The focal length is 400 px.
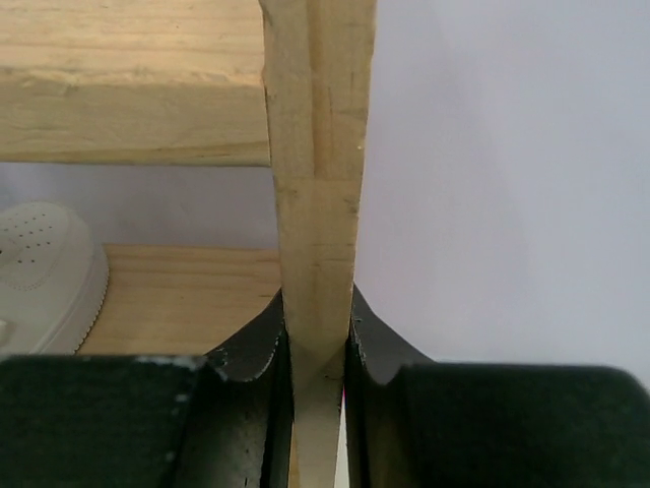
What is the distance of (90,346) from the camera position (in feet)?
0.856

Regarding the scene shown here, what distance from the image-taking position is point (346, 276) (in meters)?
0.086

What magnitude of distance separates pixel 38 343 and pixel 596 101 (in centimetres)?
40.4

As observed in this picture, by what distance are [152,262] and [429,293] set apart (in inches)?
10.83

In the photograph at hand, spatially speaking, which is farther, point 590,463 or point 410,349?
point 410,349

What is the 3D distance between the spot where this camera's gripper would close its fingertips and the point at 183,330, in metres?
0.158

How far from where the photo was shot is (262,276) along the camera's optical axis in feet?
1.020

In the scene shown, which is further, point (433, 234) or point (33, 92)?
point (433, 234)

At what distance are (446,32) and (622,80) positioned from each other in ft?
0.403

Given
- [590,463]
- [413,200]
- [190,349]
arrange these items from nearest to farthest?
[590,463] → [190,349] → [413,200]

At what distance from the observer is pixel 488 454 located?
0.100 feet

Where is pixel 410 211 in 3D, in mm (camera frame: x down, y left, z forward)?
(-29, -76, 361)

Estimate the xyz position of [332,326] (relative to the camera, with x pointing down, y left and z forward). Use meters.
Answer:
(0.020, -0.001, 0.095)

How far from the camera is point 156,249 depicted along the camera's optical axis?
0.331 meters

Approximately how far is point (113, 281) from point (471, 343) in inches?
15.15

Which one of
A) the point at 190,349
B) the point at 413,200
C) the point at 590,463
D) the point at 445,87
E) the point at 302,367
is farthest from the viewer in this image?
the point at 413,200

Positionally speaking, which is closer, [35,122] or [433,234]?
[35,122]

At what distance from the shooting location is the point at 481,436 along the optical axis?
0.104ft

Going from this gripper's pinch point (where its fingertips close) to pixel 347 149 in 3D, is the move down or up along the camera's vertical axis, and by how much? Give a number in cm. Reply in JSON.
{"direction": "up", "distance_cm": 3.4}

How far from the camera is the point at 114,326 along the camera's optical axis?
271 millimetres

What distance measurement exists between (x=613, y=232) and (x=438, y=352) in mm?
233

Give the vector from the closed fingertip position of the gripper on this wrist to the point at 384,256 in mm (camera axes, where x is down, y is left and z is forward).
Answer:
(-5, -61, 253)

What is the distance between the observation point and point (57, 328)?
0.830 ft

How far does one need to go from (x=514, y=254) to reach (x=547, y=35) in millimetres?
192

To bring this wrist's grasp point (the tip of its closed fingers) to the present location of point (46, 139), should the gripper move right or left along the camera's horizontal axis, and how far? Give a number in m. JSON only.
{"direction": "left", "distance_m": 0.050}

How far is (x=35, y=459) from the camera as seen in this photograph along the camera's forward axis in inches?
1.17

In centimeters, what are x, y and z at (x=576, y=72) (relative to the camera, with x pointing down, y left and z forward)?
(-11.5, -16.8, 26.5)
